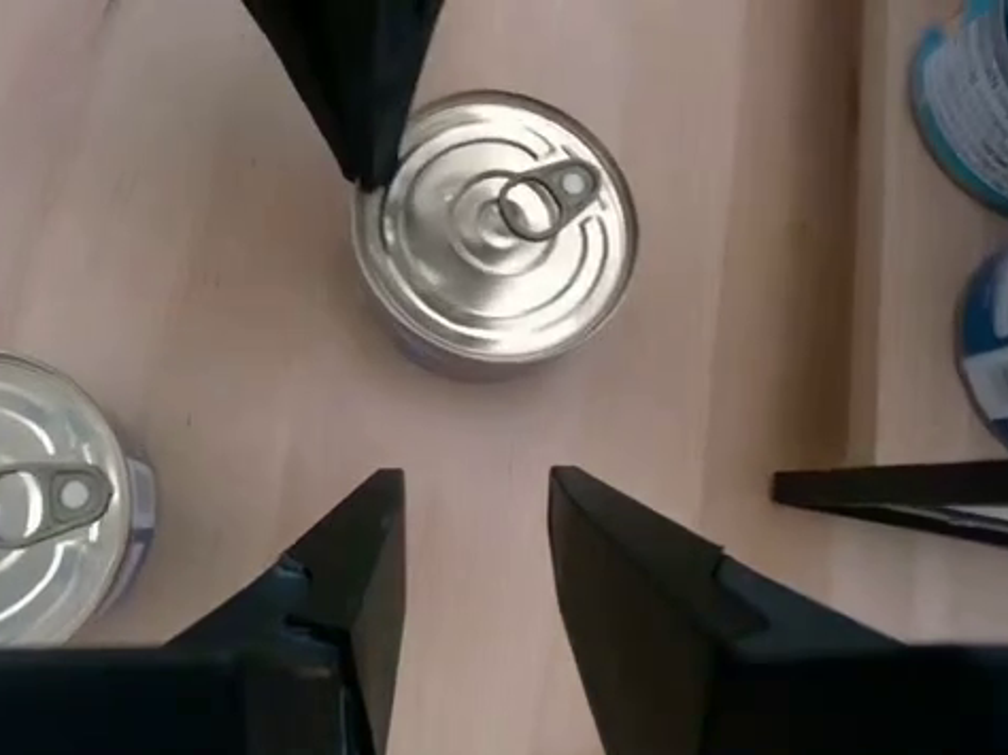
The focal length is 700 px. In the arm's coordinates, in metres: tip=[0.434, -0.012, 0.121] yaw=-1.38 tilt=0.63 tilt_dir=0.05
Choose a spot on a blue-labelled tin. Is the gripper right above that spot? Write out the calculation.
Blue-labelled tin: pixel (1006, 152)
Where the gripper would land: (406, 536)
Gap right in the picture ≈ 0.167 m
Gap up in the picture ≈ 0.107 m
Picture right, in the arm's axes = (cos(yaw), sin(yaw)) = (cos(-1.38), sin(-1.38)) = (0.190, -0.982)
Picture up, in the arm's axes = (-sin(yaw), cos(yaw)) = (0.982, 0.190)
Move = gap right * picture right + gap up * picture up = 0.167 * (0.190, -0.982) + 0.107 * (0.982, 0.190) = (0.137, -0.144) m
Target = tip + move = (0.434, -0.012) + (0.137, -0.144) = (0.571, -0.156) m
Length of the move = sqrt(0.137^2 + (-0.144)^2) = 0.199 m
Lined up (within 0.02 m)? 0.199 >= 0.02, so no
